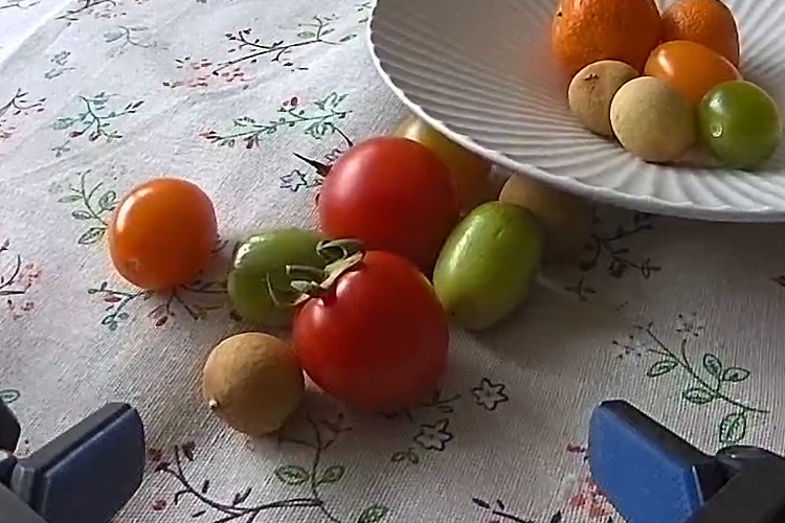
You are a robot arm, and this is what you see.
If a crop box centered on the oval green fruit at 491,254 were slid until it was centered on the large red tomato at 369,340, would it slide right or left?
Left.
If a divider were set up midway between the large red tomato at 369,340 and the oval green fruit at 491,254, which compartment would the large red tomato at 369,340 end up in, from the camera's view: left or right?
Left.
